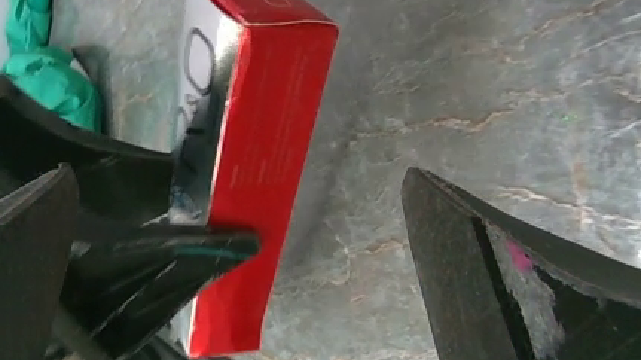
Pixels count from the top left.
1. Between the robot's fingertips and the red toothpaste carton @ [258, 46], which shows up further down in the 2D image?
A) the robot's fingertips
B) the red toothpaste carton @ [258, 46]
A) the robot's fingertips
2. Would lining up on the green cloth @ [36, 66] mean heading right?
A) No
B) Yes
A) No
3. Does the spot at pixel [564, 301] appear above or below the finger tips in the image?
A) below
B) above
A) below
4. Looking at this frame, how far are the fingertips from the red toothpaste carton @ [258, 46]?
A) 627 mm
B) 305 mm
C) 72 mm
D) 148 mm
C) 72 mm
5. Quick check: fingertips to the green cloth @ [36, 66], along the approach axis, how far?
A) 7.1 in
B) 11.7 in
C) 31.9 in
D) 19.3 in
B) 11.7 in
